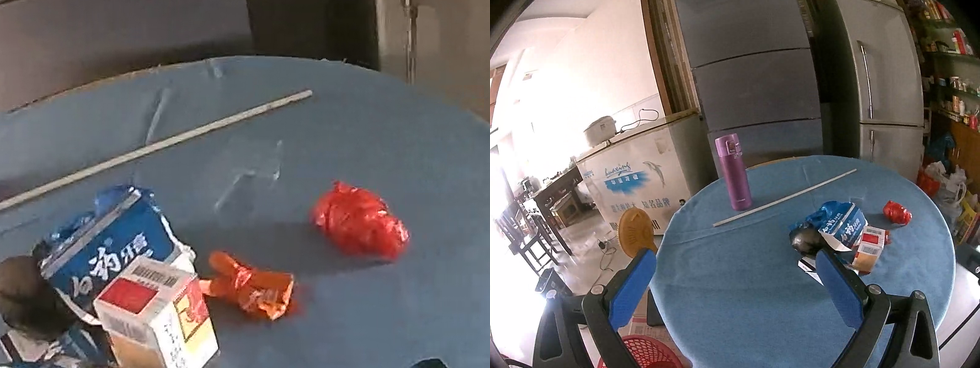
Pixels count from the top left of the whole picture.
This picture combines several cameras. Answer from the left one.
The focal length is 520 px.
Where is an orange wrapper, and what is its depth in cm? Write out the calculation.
Location: (255, 284)
Opposite edges: (211, 276), (294, 304)
Span in pixels = √((294 - 211)² + (304 - 276)²) = 88 px
Real span ≈ 6.9 cm
Distance from the camera = focal length × real span / span in pixels = 520 × 6.9 / 88 = 40.8 cm
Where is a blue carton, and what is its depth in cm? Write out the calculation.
Location: (112, 254)
Opposite edges: (55, 291), (160, 209)
Span in pixels = √((160 - 55)² + (291 - 209)²) = 133 px
Real span ≈ 9.5 cm
Distance from the camera = focal length × real span / span in pixels = 520 × 9.5 / 133 = 37.1 cm
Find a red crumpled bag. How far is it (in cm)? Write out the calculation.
Location: (360, 221)
Opposite edges: (337, 249), (385, 201)
Span in pixels = √((385 - 337)² + (249 - 201)²) = 68 px
Real span ≈ 5.6 cm
Distance from the camera = focal length × real span / span in pixels = 520 × 5.6 / 68 = 42.8 cm
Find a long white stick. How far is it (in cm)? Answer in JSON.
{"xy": [102, 168], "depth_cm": 61.6}
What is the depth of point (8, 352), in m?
0.374
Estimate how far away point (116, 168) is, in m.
0.610
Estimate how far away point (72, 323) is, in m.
0.381
